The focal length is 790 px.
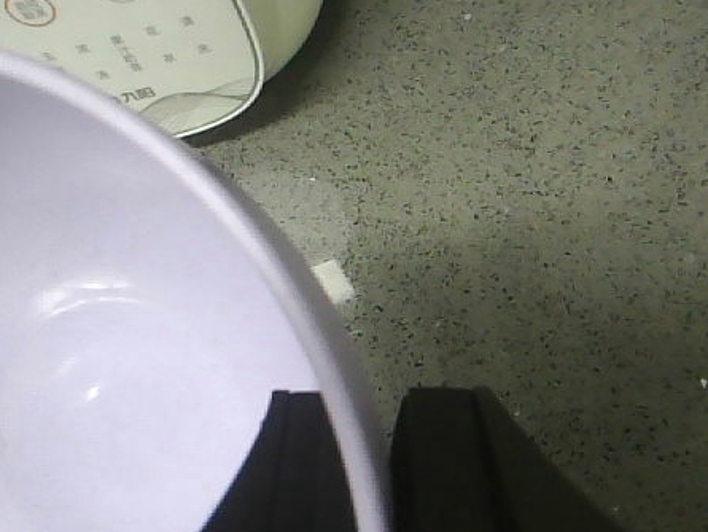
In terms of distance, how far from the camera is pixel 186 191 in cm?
13.1

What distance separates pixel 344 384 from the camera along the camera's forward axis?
0.297 ft

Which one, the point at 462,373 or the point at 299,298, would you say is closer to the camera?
the point at 299,298

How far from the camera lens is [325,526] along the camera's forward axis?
0.283ft

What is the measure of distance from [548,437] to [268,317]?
19.5 cm

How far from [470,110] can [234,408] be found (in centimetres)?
25.7

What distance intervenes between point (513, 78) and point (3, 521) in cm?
29.5

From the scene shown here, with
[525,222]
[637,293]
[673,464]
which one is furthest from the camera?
[525,222]

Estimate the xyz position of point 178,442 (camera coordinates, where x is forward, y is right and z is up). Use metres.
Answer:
(0.157, -0.034, -0.034)

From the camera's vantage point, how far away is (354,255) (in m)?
0.358

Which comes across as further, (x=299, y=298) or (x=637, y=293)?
(x=637, y=293)

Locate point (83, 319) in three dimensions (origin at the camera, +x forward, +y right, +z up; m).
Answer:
(0.160, -0.053, -0.011)

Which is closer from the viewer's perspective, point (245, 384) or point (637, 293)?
point (245, 384)

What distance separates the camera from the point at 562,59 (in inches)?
14.75

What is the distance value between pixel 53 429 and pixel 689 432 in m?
0.227

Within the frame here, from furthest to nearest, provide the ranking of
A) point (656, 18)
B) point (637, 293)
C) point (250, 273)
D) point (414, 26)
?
point (414, 26), point (656, 18), point (637, 293), point (250, 273)

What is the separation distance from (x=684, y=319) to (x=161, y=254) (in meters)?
0.234

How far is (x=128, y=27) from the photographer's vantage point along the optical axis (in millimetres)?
320

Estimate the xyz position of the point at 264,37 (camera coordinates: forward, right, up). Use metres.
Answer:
(0.342, -0.038, 0.099)

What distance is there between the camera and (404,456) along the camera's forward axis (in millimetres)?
100

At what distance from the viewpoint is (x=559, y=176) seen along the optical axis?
0.349 meters

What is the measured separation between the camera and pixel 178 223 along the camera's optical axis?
140 millimetres
